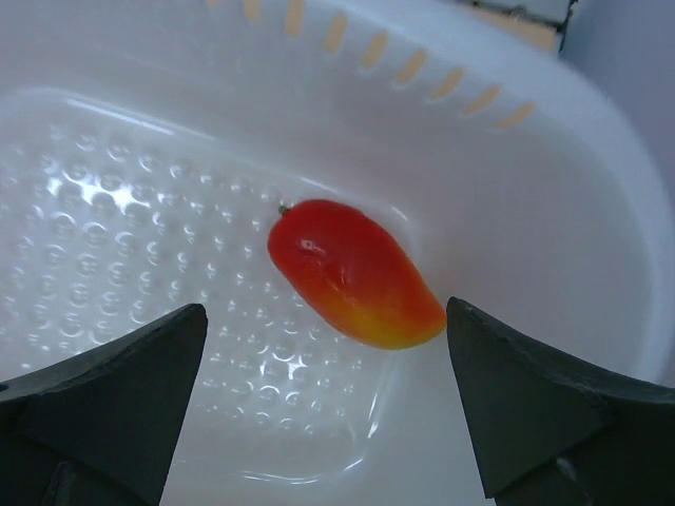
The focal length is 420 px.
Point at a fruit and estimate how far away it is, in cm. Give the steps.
Pixel: (353, 276)
Opposite edges: (292, 206), (418, 344)
Size in pixels = sqrt((418 - 292)**2 + (344 - 206)**2) = 187 px
True size ~ 10.6 cm
Depth = focal length * true size / size in pixels = 420 * 10.6 / 187 = 23.8 cm
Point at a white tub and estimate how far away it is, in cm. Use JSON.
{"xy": [591, 179], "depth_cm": 13.8}
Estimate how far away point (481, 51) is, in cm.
11.8
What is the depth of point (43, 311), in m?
0.24
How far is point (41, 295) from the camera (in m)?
0.24
